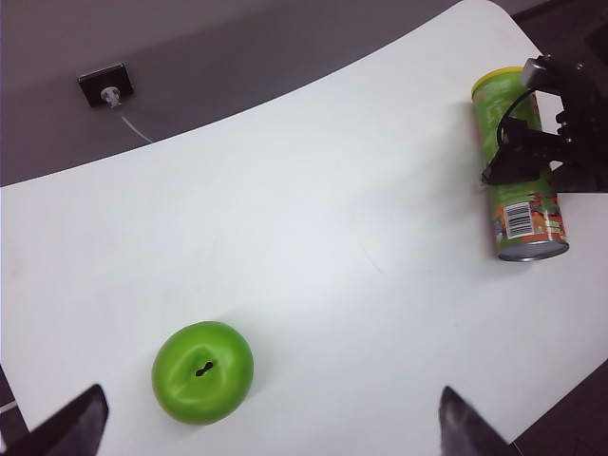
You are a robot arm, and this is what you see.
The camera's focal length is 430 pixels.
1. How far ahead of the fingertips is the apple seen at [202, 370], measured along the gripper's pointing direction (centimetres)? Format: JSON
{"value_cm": 17.4}
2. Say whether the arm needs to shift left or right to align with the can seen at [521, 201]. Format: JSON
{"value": "right"}
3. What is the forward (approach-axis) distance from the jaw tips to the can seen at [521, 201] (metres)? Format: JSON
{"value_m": 0.326}
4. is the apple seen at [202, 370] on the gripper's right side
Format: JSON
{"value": false}
